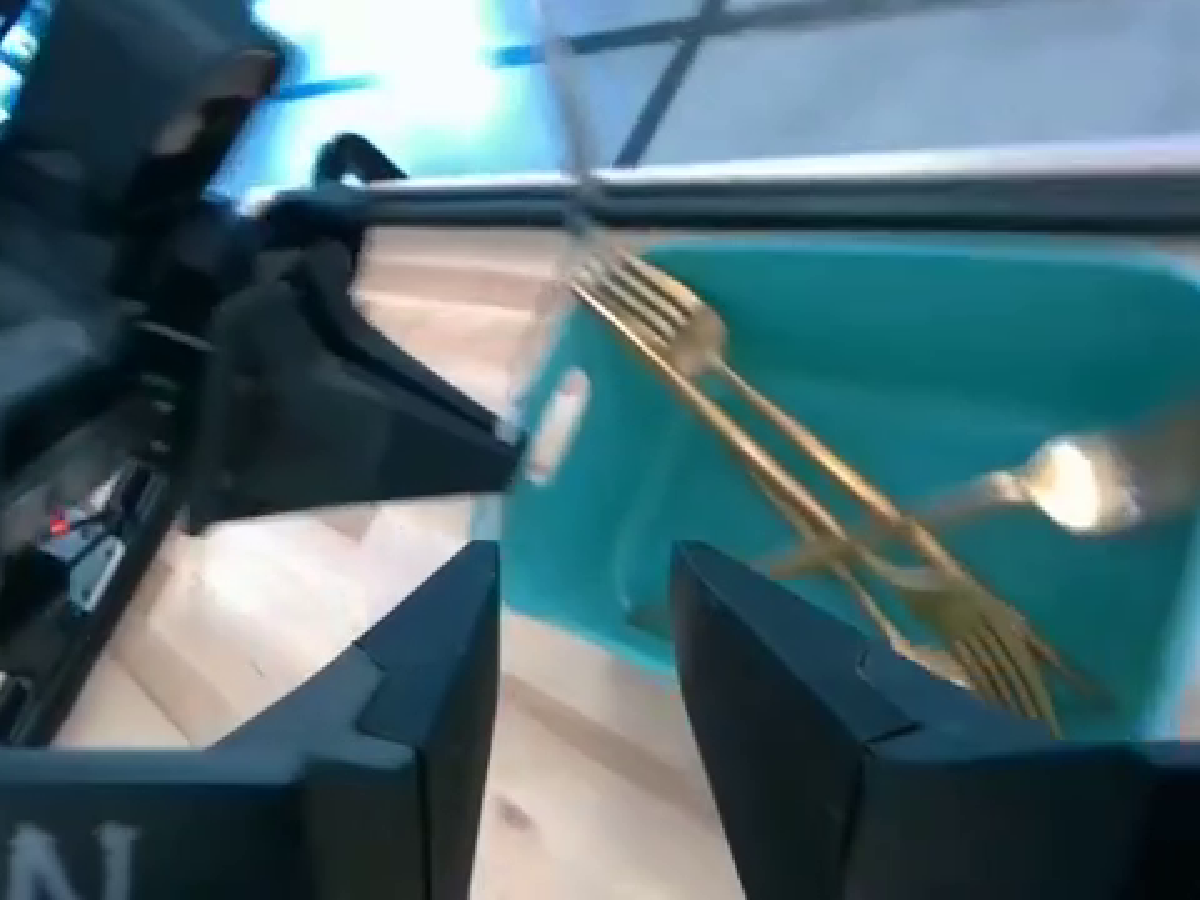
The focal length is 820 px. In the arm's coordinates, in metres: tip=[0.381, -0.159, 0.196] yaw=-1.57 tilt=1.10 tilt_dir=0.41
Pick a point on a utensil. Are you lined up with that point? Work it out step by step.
Utensil: at (1111, 478)
Where the gripper would land if it went straight down: (979, 807)
Offset right in the image ~ 0.062 m
Offset up in the image ~ 0.057 m
Image right, in the arm's axes = (cos(yaw), sin(yaw)) = (cos(-1.57), sin(-1.57)) = (0.001, -1.000)
Image up, in the arm's axes = (-sin(yaw), cos(yaw)) = (1.000, 0.001)
Move = offset right * image right + offset up * image up = 0.062 * (0.001, -1.000) + 0.057 * (1.000, 0.001) = (0.057, -0.062) m
New position = tip + move = (0.381, -0.159) + (0.057, -0.062) = (0.438, -0.221) m
Length of the move = sqrt(0.057**2 + (-0.062)**2) = 0.084 m
Lined up (within 0.02 m)? 0.084 >= 0.02, so no
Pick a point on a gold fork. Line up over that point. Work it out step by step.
Gold fork: at (661, 316)
Where the gripper would land if it went straight down: (979, 807)
Offset right in the image ~ -0.046 m
Offset up in the image ~ 0.166 m
Image right, in the arm's axes = (cos(yaw), sin(yaw)) = (cos(-1.57), sin(-1.57)) = (0.001, -1.000)
Image up, in the arm's axes = (-sin(yaw), cos(yaw)) = (1.000, 0.001)
Move = offset right * image right + offset up * image up = -0.046 * (0.001, -1.000) + 0.166 * (1.000, 0.001) = (0.166, 0.046) m
New position = tip + move = (0.381, -0.159) + (0.166, 0.046) = (0.547, -0.113) m
Length of the move = sqrt(0.166**2 + 0.046**2) = 0.172 m
Already lined up (within 0.02 m)? 0.172 >= 0.02, so no
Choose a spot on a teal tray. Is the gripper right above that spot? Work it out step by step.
Teal tray: at (948, 351)
Where the gripper would land if it went straight down: (979, 807)
Offset right in the image ~ 0.036 m (measured parallel to the ground, though from here the point appears left of the landing spot)
Offset up in the image ~ 0.135 m
Image right, in the arm's axes = (cos(yaw), sin(yaw)) = (cos(-1.57), sin(-1.57)) = (0.001, -1.000)
Image up, in the arm's axes = (-sin(yaw), cos(yaw)) = (1.000, 0.001)
Move = offset right * image right + offset up * image up = 0.036 * (0.001, -1.000) + 0.135 * (1.000, 0.001) = (0.135, -0.036) m
New position = tip + move = (0.381, -0.159) + (0.135, -0.036) = (0.516, -0.195) m
Length of the move = sqrt(0.135**2 + (-0.036)**2) = 0.140 m
Lined up (within 0.02 m)? 0.140 >= 0.02, so no
